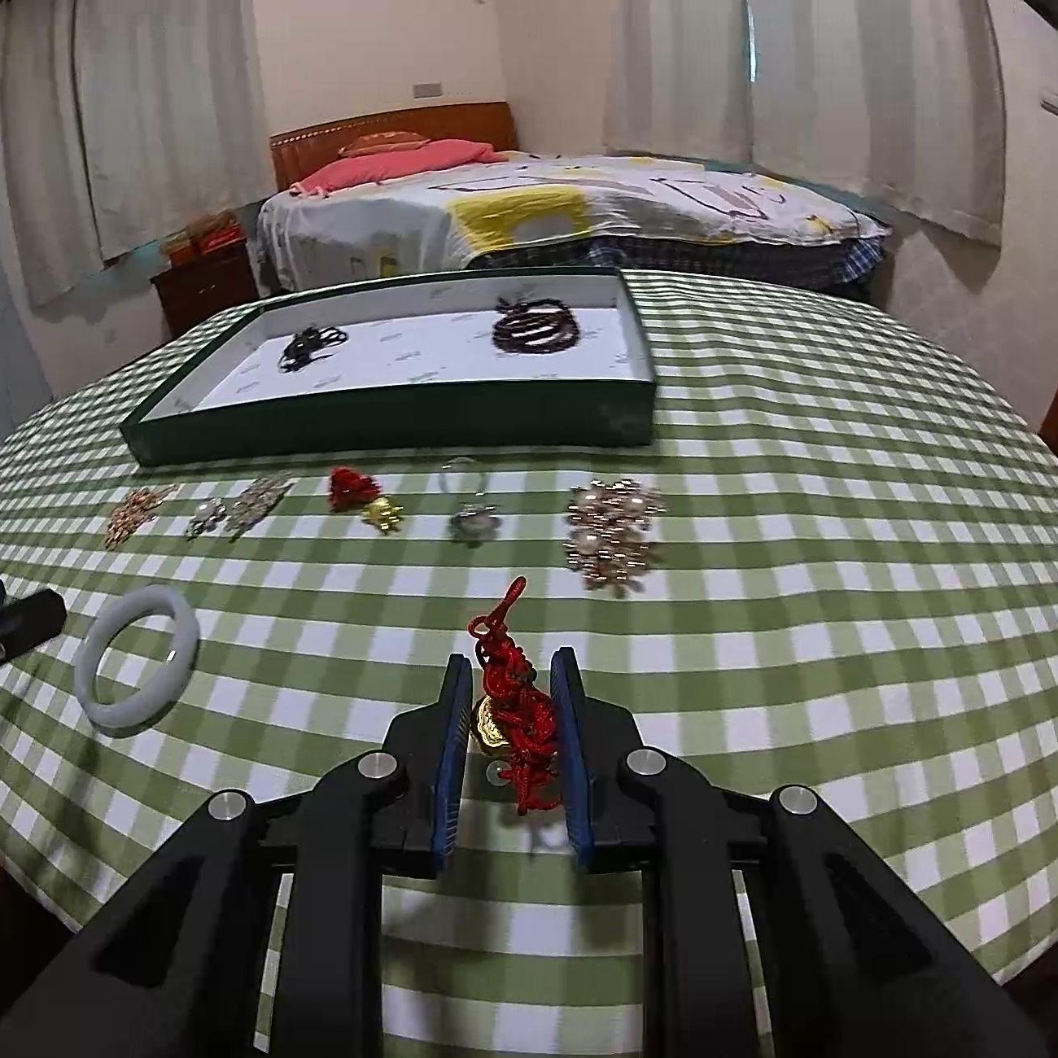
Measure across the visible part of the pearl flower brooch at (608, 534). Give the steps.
Physical size ≈ 3.4 cm
Edges: (568, 528), (654, 542)
Size in pixels = √((654 - 568)² + (542 - 528)²) = 87 px
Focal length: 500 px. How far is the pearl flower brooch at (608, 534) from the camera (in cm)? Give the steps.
Distance = focal length · physical size / size in pixels = 500 · 3.4 / 87 = 19.5 cm
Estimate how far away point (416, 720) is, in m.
0.09
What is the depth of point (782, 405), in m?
0.26
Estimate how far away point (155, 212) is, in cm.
145.9
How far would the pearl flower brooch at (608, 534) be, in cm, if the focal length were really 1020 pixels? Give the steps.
Distance = focal length · physical size / size in pixels = 1020 · 3.4 / 87 = 39.9 cm
